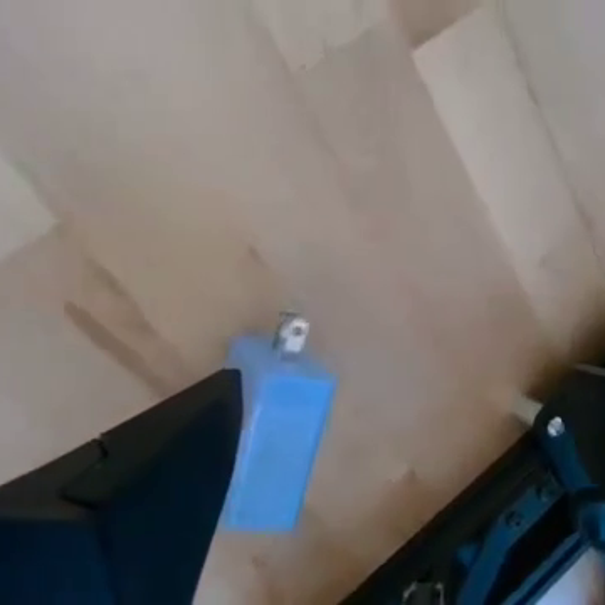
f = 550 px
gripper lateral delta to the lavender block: left by 3.7 centimeters
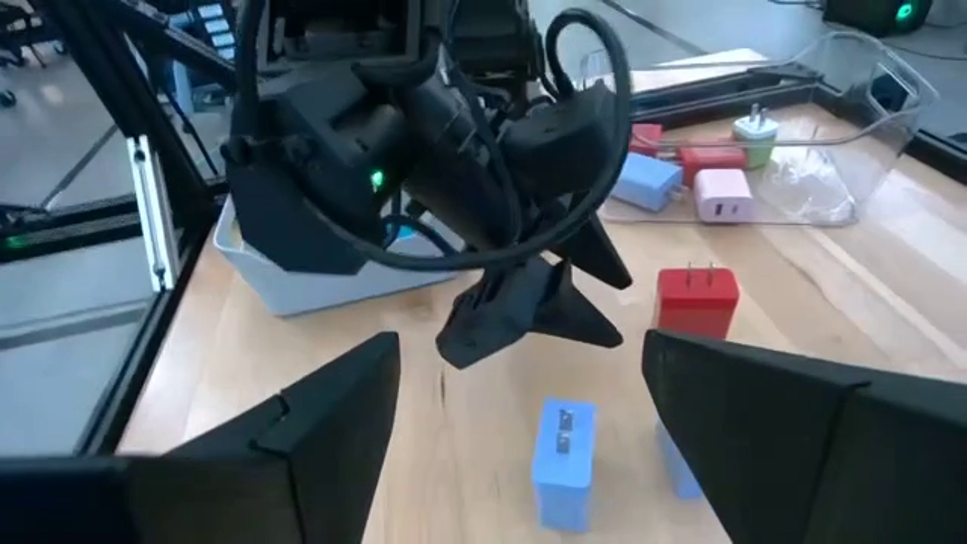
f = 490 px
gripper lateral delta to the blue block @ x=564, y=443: right by 3.0 centimeters
